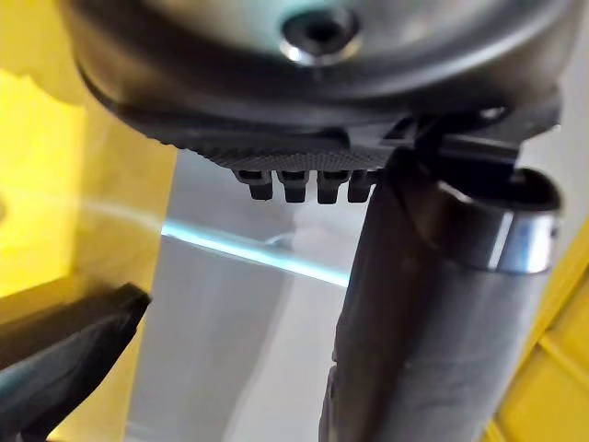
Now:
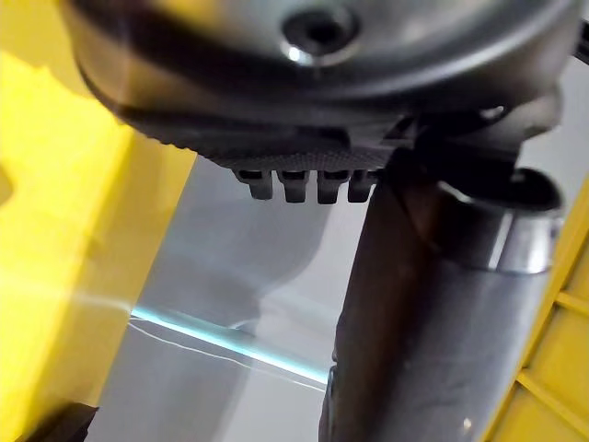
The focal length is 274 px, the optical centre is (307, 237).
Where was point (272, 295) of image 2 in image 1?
[307, 205]
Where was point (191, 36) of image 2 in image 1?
on the gripper
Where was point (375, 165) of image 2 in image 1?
on the gripper
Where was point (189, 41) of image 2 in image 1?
on the gripper
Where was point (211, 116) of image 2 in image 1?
on the gripper
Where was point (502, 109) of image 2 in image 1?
on the gripper
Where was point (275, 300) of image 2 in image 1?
[310, 211]
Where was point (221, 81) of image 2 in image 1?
on the gripper
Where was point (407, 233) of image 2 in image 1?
on the gripper
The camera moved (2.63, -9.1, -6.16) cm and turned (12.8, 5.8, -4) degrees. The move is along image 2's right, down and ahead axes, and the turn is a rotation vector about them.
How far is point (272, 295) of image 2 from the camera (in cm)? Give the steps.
In image 1: (307, 205)
Lens distortion: small
Without the rotation = (307, 205) rotated by (-12.8, -5.8, 4) degrees = (279, 266)
Shift in y = 266 - 295 = -29 px
Pixels from centre = 266 - 237 = 29 px
Depth = (focal length * move down - pixels from centre * move ahead) / shift = (274 * (-9.1) - 29 * (-6.16)) / (-29) = (-2493.4 - (-178.64)) / (-29) = -2314.76 / (-29) = 79.8 cm
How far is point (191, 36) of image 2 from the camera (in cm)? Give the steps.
In image 1: it moves with the camera, so can't triangulate
Estimated depth ≈ 4.0 cm
